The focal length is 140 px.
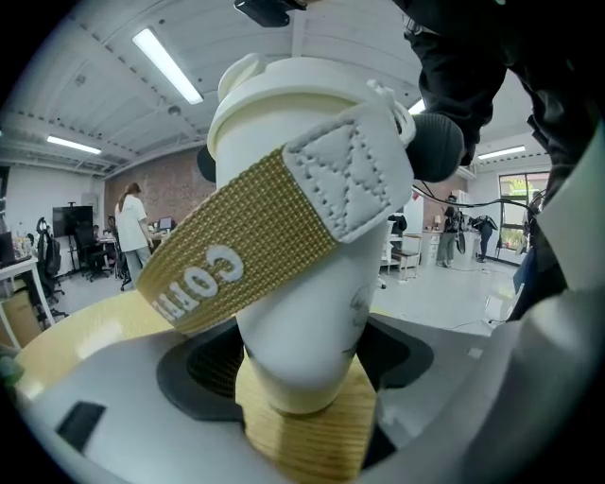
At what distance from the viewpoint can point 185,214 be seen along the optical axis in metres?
2.46

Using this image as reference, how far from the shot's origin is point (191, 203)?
2.44m

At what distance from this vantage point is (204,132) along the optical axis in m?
2.32

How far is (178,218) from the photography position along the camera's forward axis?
244.3 centimetres

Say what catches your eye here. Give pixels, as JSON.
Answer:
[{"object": "bottle", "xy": [307, 321]}, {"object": "person", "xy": [130, 227]}, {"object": "tan woven strap", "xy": [241, 246]}]

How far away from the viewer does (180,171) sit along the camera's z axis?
2.30m

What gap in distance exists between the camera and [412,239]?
2123 millimetres

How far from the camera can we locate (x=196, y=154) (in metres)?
2.29
